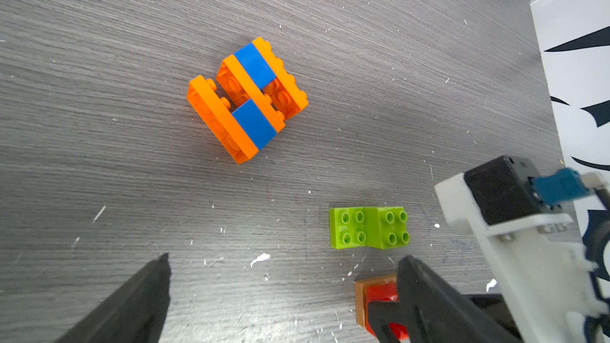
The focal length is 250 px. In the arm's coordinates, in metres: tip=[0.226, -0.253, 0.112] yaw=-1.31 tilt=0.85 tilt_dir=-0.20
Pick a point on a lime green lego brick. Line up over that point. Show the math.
Lime green lego brick: at (348, 236)
Going straight down, the gripper lands at: (217, 244)
Offset right in the picture ≈ 0.109 m
Offset up in the picture ≈ 0.002 m
Picture right, in the arm's axes = (cos(yaw), sin(yaw)) = (cos(-1.31), sin(-1.31)) = (0.258, -0.966)
Picture up, in the arm's axes = (-sin(yaw), cos(yaw)) = (0.966, 0.258)
Move = offset right × picture right + offset up × picture up = 0.109 × (0.258, -0.966) + 0.002 × (0.966, 0.258) = (0.030, -0.105) m
New position = tip + move = (0.226, -0.253) + (0.030, -0.105) = (0.256, -0.358) m
Distance to move = √(0.030² + (-0.105)²) = 0.109 m
Lined up to begin with (within 0.02 m)? 0.109 ≥ 0.02, so no
